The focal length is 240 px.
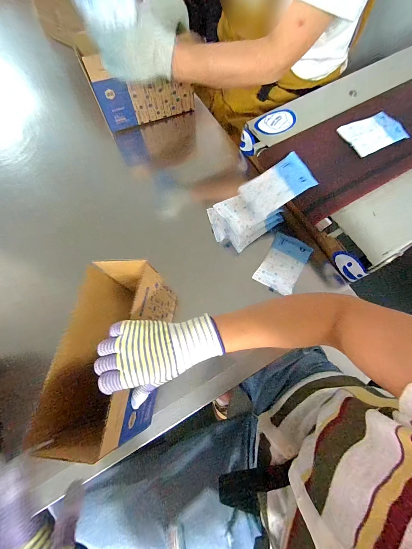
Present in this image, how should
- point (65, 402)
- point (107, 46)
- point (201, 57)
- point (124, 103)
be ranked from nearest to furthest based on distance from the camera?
point (65, 402) < point (107, 46) < point (201, 57) < point (124, 103)

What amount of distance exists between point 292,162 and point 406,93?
37.8 centimetres

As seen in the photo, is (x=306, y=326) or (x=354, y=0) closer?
(x=306, y=326)

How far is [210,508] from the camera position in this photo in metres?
0.41

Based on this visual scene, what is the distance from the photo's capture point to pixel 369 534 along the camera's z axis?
0.19m

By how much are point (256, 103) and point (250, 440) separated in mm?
837

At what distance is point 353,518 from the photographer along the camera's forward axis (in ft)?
0.67

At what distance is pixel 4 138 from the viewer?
1.56 metres

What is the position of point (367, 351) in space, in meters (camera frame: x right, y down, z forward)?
(0.176, 0.084, 0.259)

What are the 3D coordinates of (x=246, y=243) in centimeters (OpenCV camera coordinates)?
(8.7, -6.7, 51.3)

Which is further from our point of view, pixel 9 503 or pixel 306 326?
pixel 306 326

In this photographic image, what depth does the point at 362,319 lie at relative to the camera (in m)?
0.28

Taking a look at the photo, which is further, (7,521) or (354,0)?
(354,0)

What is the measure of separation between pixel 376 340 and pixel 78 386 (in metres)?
0.37

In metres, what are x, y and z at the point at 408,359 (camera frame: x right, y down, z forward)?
(0.189, 0.079, 0.223)

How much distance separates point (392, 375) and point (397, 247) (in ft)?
1.17

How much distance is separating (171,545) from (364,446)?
375 millimetres

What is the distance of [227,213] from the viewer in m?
0.50

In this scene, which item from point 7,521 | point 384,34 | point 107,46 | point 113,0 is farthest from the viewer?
point 384,34

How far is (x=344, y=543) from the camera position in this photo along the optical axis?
0.652 feet

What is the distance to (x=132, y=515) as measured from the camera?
15.67 inches

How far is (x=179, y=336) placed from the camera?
0.31 metres

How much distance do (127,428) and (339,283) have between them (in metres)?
0.50
